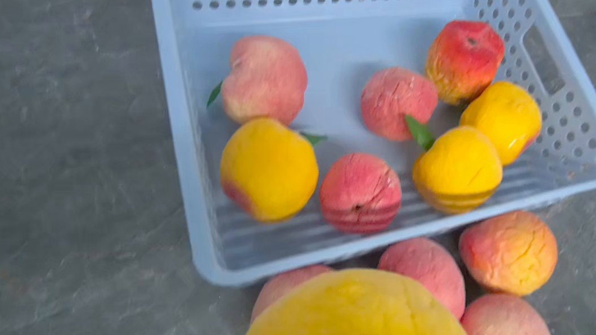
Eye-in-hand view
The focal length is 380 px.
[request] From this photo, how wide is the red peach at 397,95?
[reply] about 60 mm
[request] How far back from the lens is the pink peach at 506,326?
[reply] about 256 mm
